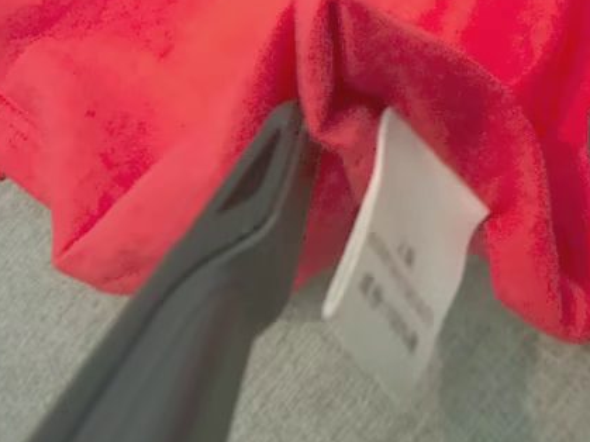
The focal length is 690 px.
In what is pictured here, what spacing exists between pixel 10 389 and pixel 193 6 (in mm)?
107

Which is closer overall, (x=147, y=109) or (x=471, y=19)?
(x=471, y=19)

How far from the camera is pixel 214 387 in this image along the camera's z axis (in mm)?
79

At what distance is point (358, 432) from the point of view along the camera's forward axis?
0.426 ft

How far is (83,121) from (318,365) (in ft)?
0.297

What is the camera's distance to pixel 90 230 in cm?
16.2

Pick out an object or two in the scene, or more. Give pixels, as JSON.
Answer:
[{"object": "white label", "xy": [407, 249]}]

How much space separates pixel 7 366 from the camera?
20.1 centimetres

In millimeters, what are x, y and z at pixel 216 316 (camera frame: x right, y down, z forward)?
(-8, 10, 80)

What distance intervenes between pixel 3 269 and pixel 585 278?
168 millimetres

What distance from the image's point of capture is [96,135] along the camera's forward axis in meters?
0.183

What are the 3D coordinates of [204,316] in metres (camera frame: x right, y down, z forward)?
(-0.009, 0.010, 0.079)

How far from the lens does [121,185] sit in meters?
0.175

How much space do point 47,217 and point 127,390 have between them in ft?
0.492

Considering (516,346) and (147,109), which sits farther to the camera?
(147,109)

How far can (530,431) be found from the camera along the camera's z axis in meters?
0.110

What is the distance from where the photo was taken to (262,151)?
0.096 meters
